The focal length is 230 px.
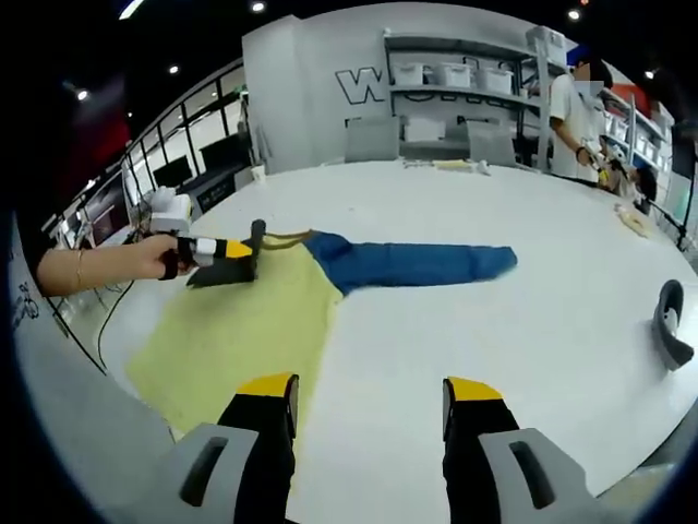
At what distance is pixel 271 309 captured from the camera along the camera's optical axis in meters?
0.342

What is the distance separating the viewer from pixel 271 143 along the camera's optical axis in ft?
7.747

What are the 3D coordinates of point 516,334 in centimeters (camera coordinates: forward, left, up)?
(24.9, -20.7, -8.3)

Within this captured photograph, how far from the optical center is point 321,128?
2248 millimetres

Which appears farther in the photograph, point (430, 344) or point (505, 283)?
point (505, 283)

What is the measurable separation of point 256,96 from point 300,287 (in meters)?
3.004

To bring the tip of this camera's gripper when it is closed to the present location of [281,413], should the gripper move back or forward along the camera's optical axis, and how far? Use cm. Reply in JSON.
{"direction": "back", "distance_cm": 5.7}

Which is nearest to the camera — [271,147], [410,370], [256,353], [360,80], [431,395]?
[431,395]

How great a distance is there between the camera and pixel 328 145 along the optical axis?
2374 mm

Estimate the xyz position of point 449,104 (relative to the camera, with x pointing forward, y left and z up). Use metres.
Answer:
(1.635, -0.842, 1.588)

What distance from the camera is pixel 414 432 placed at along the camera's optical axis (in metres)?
0.180

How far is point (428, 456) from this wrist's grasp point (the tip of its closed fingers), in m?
0.130

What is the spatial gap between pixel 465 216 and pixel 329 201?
444 millimetres

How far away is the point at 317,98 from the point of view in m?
2.037

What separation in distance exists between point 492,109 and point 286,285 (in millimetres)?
2399

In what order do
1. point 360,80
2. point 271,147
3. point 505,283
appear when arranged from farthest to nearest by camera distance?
point 271,147 → point 360,80 → point 505,283

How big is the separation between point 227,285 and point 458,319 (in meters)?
0.419

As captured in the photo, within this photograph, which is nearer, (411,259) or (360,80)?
(411,259)

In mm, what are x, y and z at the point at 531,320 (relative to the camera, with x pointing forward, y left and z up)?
(261, -246, -69)

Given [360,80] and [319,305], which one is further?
[360,80]

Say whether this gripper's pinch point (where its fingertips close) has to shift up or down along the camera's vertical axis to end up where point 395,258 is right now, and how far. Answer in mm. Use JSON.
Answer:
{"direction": "up", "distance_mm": 80}

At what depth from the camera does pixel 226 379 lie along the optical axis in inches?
9.55

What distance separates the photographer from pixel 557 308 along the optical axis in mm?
265

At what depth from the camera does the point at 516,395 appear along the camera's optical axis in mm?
184

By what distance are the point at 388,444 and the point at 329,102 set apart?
2839mm

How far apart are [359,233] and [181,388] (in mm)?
473

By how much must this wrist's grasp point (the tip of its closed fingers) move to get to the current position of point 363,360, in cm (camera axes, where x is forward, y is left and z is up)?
(13.2, 0.8, -4.9)
